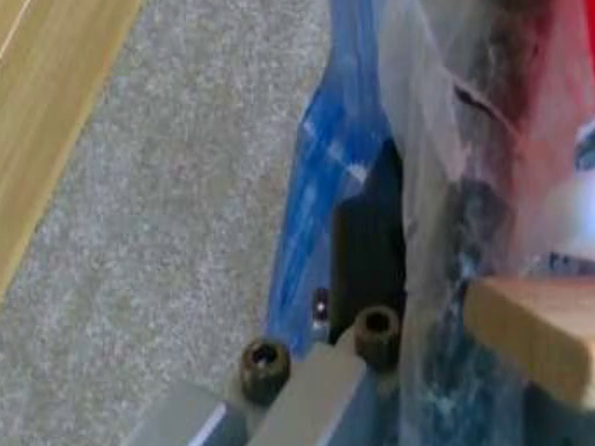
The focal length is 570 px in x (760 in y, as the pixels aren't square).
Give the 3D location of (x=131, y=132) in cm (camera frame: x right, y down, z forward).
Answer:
(-11.5, -4.8, 40.3)

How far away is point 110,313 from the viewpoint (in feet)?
1.274

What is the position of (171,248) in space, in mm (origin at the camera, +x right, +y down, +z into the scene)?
(-83, 12, 387)

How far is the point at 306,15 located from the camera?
0.396 metres

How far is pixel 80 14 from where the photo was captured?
36.7cm

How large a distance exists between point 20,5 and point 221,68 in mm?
126

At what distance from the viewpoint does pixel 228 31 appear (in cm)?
40.2

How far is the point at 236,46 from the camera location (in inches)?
15.70

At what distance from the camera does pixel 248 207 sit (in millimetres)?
383

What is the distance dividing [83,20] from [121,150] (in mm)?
69

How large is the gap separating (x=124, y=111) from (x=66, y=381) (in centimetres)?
14.1

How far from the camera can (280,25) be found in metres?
0.396

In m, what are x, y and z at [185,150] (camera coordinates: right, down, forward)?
(-0.076, -0.038, 0.395)

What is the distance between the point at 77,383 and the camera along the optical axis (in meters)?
0.386

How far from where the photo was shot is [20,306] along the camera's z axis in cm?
39.9

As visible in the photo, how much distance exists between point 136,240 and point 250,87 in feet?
0.359

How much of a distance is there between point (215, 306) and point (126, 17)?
0.167 meters

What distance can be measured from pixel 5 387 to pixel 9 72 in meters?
0.160
